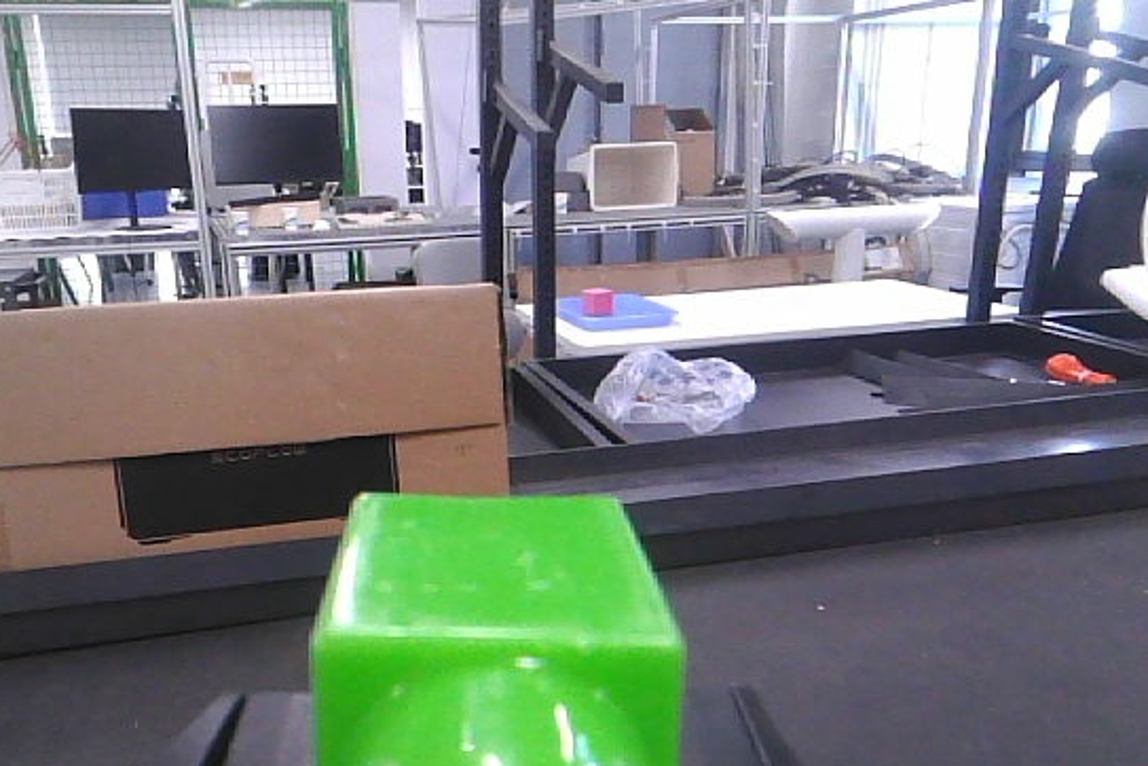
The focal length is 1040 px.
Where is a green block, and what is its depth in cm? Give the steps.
Location: (497, 637)
Opposite edges: (316, 754), (677, 754)
Span in the image = 677 - 316 = 361 px
Real span: about 3.1 cm
Depth = focal length * real span / span in the image = 1040 * 3.1 / 361 = 8.9 cm
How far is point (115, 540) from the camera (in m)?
0.89
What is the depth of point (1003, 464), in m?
1.04
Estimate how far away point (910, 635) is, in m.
0.87
